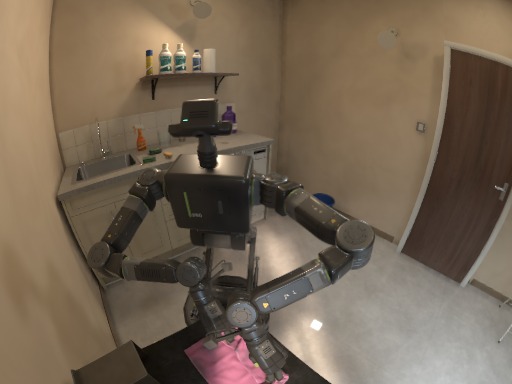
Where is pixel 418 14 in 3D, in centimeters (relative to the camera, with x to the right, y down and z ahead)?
(143.4, -156.7, 107.4)

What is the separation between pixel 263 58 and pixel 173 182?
2.254 meters

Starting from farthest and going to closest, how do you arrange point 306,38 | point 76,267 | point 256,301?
point 306,38 → point 76,267 → point 256,301

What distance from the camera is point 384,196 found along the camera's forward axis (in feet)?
6.511

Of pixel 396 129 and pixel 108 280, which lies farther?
pixel 396 129

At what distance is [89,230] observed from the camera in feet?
3.850

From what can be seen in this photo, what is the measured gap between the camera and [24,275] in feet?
1.151

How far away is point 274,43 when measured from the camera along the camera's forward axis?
2.259 m

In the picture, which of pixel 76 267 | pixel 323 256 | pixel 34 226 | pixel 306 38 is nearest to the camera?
pixel 323 256

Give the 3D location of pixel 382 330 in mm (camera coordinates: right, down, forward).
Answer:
(898, 983, 1148)

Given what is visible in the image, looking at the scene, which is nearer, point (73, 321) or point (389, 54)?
point (73, 321)

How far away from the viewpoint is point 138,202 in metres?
0.651

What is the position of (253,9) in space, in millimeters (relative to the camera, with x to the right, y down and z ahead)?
(-28, -2077, 1877)

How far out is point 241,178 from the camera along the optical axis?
64.5 centimetres

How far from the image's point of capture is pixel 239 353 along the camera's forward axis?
498 mm

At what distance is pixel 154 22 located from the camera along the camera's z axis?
1356 millimetres

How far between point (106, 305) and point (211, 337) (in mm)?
1470

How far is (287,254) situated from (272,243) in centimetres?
20.2

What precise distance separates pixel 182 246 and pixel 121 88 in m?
1.492

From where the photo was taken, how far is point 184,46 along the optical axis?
1.642 meters

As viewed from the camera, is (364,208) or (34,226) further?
(364,208)

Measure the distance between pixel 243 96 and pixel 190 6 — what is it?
3.847 feet

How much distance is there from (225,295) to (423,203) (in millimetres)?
1820
